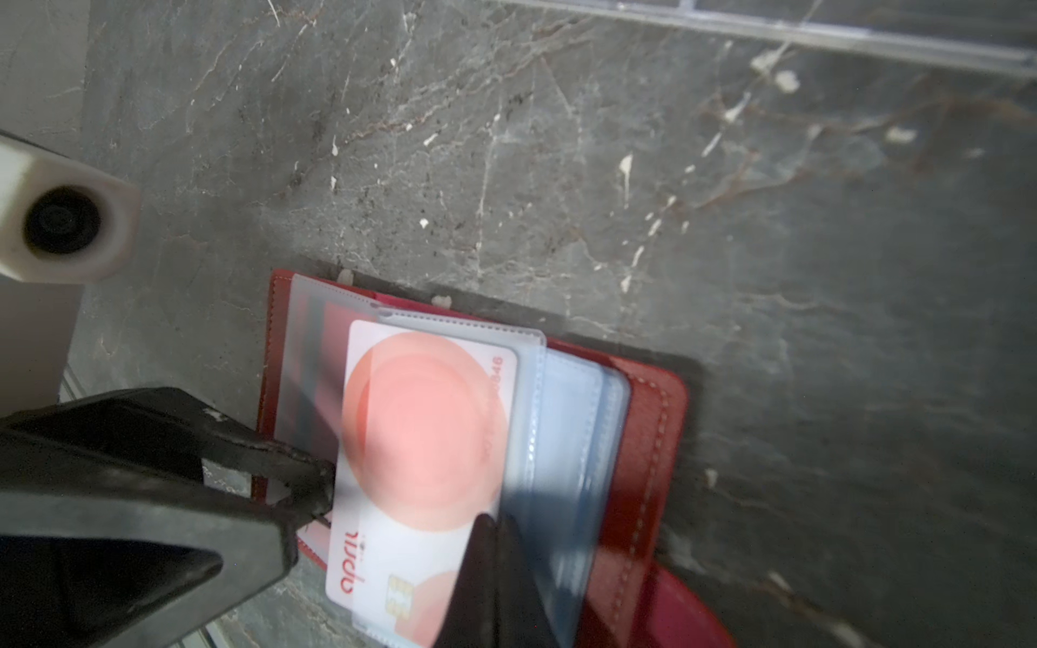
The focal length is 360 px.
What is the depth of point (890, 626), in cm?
6.4
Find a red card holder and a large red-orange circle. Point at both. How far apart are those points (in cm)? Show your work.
Red card holder: pixel (621, 570), depth ≈ 8.2 cm
Large red-orange circle: pixel (423, 410), depth ≈ 10.3 cm
Difference across the image ≈ 5.7 cm
Depth difference = 10.3 - 8.2 = 2.1 cm
Total distance = √(difference across the image² + depth difference²) = √(5.7² + 2.1²) = 6.1 cm
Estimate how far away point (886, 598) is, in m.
0.064
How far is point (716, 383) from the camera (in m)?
0.078
